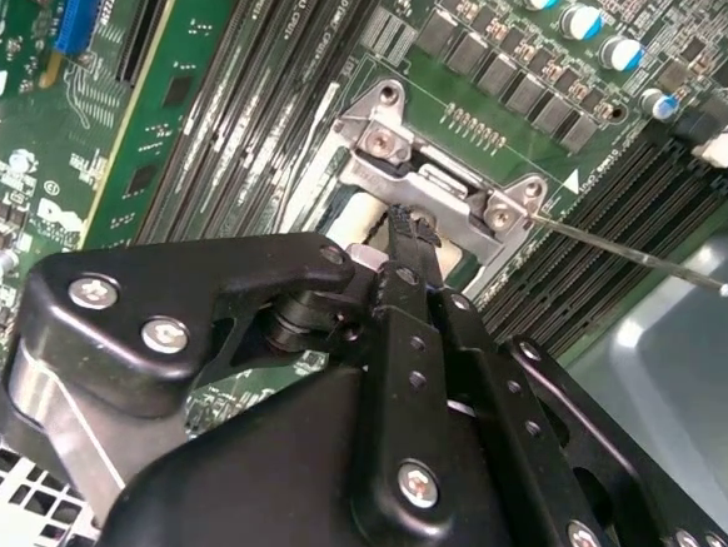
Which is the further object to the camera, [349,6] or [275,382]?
[275,382]

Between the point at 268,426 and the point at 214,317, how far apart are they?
25mm

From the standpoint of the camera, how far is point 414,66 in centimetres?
14.4

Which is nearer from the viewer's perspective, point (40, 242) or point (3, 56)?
point (3, 56)

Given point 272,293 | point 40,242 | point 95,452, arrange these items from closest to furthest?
point 95,452 → point 272,293 → point 40,242

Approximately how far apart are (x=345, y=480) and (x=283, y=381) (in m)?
0.150

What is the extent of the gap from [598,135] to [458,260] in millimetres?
58

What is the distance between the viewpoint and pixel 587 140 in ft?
0.501

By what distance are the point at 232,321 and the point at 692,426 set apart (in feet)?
0.459

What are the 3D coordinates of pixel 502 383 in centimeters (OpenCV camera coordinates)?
(2.6, 2.1, 9.4)

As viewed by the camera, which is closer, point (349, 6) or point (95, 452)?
point (95, 452)

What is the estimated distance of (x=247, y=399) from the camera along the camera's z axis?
21.9cm

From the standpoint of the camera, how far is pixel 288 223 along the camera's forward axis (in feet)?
0.560

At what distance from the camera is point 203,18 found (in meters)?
0.124

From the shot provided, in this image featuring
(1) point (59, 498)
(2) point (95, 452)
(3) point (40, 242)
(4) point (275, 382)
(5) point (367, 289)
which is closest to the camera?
(2) point (95, 452)

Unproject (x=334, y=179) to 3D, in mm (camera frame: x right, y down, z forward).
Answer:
(-9, -30, 160)

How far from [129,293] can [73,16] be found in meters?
0.104

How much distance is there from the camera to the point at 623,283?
17.7 cm

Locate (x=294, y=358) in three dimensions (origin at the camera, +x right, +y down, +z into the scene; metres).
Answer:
(-0.015, 0.019, 0.110)

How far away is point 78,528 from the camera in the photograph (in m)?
0.245

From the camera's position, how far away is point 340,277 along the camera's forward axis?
4.31 inches

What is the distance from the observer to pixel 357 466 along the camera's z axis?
6.6 centimetres
